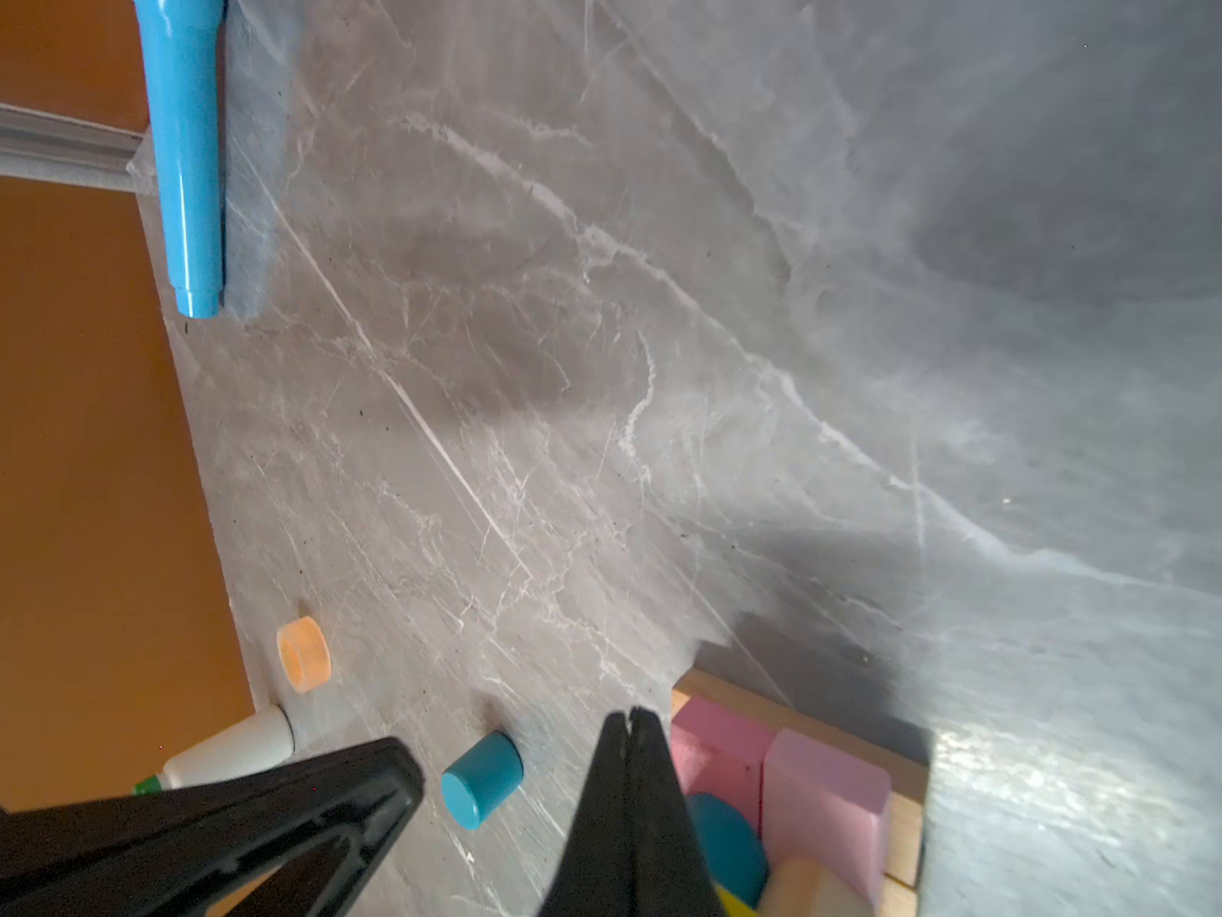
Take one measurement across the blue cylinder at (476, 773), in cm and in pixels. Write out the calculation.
Physical span ≈ 2.8 cm
Edge pixels: (461, 756), (502, 801)
Span in pixels = √((502 - 461)² + (801 - 756)²) = 61 px
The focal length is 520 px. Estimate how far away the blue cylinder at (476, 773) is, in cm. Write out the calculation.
Distance from the camera = focal length × physical span / span in pixels = 520 × 2.8 / 61 = 23.9 cm
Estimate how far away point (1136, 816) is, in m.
0.12
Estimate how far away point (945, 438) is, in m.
0.13
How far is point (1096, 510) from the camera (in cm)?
11.1
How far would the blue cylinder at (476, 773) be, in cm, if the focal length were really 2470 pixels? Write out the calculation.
Distance from the camera = focal length × physical span / span in pixels = 2470 × 2.8 / 61 = 113.4 cm
